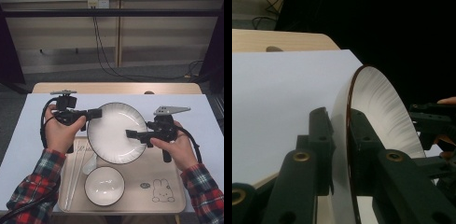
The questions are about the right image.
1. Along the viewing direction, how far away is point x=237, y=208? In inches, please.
about 1.9 inches
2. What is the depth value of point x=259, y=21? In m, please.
about 1.798 metres
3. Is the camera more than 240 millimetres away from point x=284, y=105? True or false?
true
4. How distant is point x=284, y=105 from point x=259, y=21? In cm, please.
about 181.6 centimetres
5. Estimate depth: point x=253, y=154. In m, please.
about 0.256 metres
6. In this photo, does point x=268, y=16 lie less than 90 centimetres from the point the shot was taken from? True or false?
false
